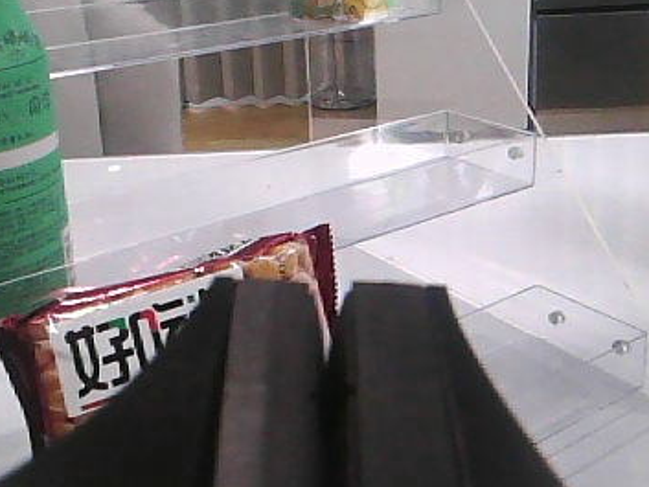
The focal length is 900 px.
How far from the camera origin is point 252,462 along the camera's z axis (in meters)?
0.082

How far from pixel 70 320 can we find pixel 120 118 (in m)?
1.464

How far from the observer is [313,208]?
1.445ft

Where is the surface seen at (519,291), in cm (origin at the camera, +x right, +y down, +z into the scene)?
(13.3, 3.2, 62.2)

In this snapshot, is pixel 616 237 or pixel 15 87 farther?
pixel 616 237

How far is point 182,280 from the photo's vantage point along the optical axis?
36.1cm

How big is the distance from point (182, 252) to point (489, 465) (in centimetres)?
31.9

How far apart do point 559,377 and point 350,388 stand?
0.453m

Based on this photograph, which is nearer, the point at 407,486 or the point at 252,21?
the point at 407,486

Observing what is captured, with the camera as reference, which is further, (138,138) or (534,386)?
(138,138)

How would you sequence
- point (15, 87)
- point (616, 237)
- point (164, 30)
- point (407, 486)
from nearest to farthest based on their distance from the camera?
point (407, 486)
point (15, 87)
point (164, 30)
point (616, 237)

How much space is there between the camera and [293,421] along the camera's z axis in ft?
0.293

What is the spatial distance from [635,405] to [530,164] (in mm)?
141

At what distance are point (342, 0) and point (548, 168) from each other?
414mm

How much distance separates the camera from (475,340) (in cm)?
56.5

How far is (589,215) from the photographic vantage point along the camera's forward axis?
0.740 metres

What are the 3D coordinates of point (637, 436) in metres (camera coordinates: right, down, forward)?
(0.157, 0.096, 0.467)

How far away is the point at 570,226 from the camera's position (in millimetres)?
719

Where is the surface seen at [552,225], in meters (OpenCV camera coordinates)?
(0.183, -0.015, 0.725)

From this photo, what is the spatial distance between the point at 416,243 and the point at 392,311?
601 mm

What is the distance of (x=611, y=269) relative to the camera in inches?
25.35

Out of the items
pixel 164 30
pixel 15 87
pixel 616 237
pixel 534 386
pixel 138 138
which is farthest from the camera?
pixel 138 138

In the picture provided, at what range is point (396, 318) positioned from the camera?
0.347 feet
